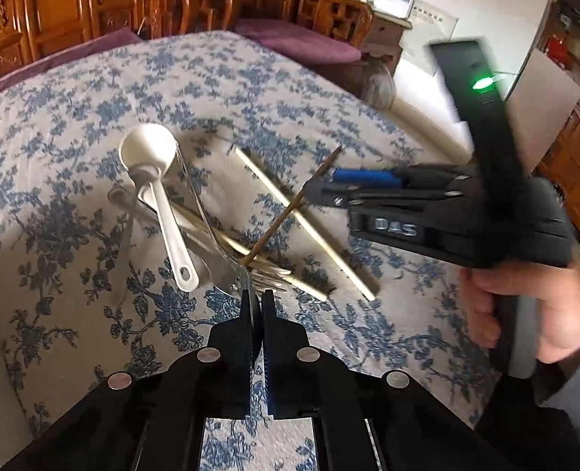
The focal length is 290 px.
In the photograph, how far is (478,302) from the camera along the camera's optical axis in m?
0.152

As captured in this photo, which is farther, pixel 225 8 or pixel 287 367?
pixel 225 8

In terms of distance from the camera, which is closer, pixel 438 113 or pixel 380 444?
pixel 380 444

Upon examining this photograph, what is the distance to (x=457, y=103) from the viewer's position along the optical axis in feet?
0.333

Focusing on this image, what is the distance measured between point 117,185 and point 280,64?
39.8 centimetres

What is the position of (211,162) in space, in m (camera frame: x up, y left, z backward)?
(0.072, 0.076, -0.267)

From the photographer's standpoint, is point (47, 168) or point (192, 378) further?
point (47, 168)

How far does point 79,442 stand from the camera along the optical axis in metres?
0.039

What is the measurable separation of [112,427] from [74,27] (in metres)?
1.289

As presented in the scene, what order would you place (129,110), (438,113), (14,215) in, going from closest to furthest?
(14,215) → (129,110) → (438,113)

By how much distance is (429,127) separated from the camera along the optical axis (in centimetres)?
156.0

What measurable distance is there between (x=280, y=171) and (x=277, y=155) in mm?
26

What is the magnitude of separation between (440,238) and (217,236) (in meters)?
0.158

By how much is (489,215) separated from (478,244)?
0.017 meters

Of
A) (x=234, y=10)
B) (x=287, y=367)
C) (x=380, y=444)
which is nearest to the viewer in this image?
(x=380, y=444)

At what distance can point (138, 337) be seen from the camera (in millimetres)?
159

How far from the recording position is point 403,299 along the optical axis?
0.736 feet

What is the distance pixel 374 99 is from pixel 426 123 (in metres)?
0.370

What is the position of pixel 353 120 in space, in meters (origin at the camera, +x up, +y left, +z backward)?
(0.165, -0.096, -0.387)

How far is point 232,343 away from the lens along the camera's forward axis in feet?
0.283

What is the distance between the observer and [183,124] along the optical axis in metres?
0.296

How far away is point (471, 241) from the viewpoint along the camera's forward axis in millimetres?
110

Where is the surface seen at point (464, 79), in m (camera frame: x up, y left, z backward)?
(0.066, -0.078, -0.094)
